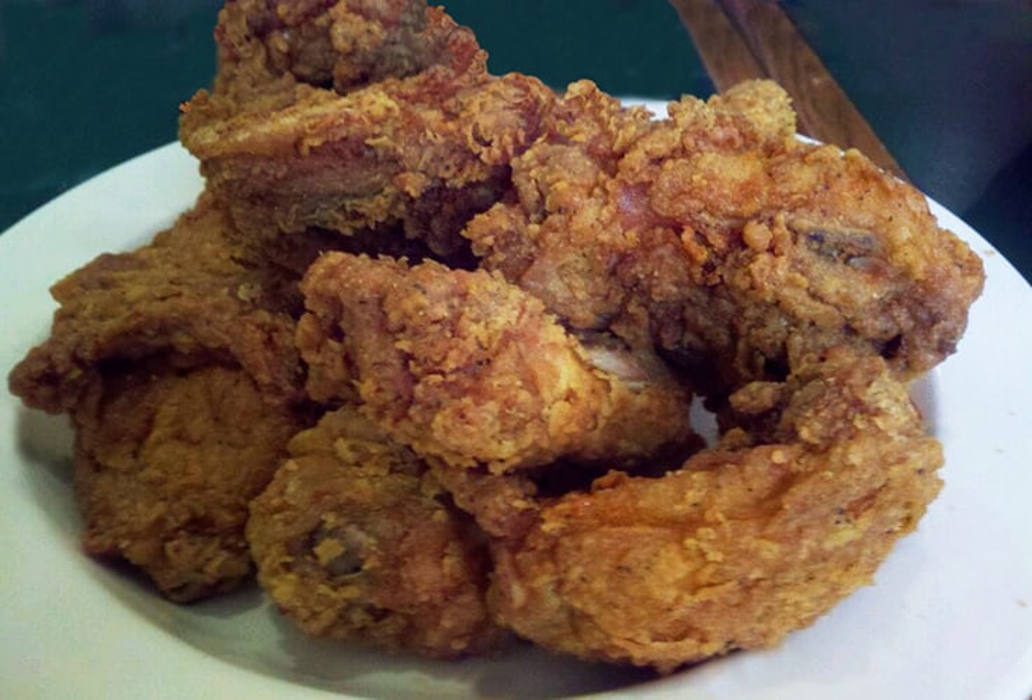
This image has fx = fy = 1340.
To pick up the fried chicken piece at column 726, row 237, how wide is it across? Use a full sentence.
The fried chicken piece at column 726, row 237 measures 0.066 meters across.

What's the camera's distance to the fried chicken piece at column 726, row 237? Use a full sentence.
The distance from the camera to the fried chicken piece at column 726, row 237 is 0.288 meters.

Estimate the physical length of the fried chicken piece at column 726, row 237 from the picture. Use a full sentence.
The object referred to as the fried chicken piece at column 726, row 237 is roughly 0.110 meters long.

